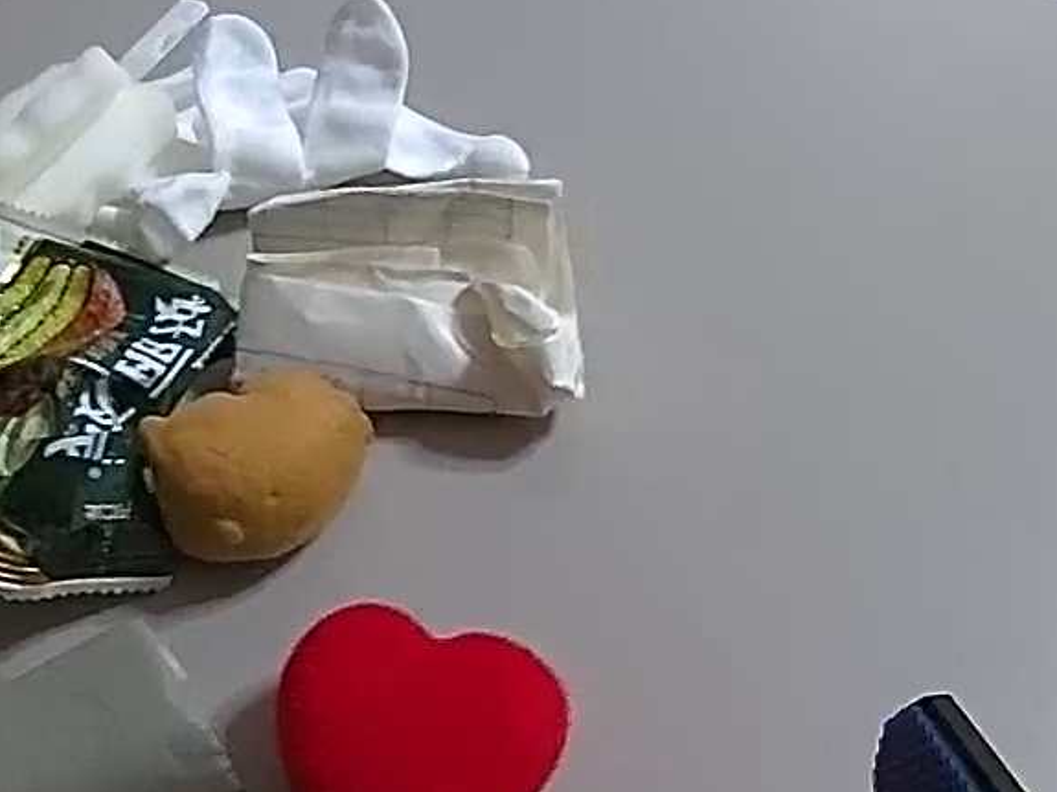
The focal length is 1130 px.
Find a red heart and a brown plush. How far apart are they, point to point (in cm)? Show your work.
Red heart: at (412, 739), depth ≈ 17.0 cm
Brown plush: at (249, 473), depth ≈ 20.7 cm
Gap in the image plane ≈ 5.0 cm
Depth gap = 20.7 − 17.0 = 3.7 cm
Straight-line distance = √(gap in the image plane² + depth gap²) = √(5.0² + 3.7²) = 6.2 cm
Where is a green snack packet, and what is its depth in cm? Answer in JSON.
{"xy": [24, 373], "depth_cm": 23.5}
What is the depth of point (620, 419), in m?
0.24
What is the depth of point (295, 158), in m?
0.30
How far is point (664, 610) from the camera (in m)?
0.21
